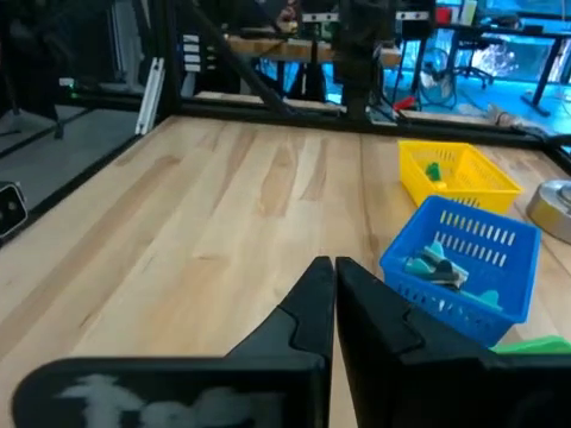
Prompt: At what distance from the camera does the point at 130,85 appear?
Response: Somewhere near 32.5 inches.

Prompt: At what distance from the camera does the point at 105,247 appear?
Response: Somewhere near 16.1 inches.

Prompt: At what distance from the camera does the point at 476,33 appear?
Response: Somewhere near 155.2 inches.

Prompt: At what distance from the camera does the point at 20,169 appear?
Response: Somewhere near 93.0 inches.

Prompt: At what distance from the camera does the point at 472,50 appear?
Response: Somewhere near 158.0 inches.

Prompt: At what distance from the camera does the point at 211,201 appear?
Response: Somewhere near 19.6 inches.

